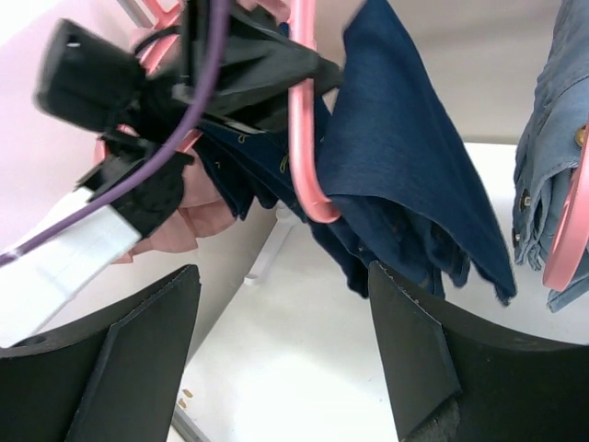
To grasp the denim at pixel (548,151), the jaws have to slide right.
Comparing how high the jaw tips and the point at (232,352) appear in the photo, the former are higher.
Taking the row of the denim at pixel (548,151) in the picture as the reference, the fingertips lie below it.
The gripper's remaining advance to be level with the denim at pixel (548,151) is 3.4 in.
